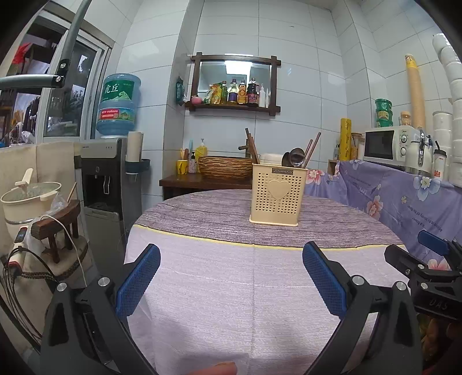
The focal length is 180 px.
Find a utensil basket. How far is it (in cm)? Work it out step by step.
Location: (278, 186)
Opposite edges: (252, 192), (302, 197)
Size in pixels = √((302 - 252)² + (197 - 192)²) = 50 px
Real size ≈ 13.1 cm
Distance from the camera = focal length × real size / size in pixels = 180 × 13.1 / 50 = 47.2 cm
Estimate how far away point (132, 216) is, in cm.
99.6
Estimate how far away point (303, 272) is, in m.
0.259
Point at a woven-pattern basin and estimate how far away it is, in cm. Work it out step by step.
Location: (214, 167)
Opposite edges: (224, 179), (225, 156)
Size in pixels = √((225 - 224)² + (179 - 156)²) = 23 px
Real size ≈ 13.5 cm
Distance from the camera = focal length × real size / size in pixels = 180 × 13.5 / 23 = 105.7 cm
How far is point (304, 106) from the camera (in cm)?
132.0
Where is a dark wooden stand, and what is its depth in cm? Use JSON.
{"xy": [175, 185], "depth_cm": 102.6}
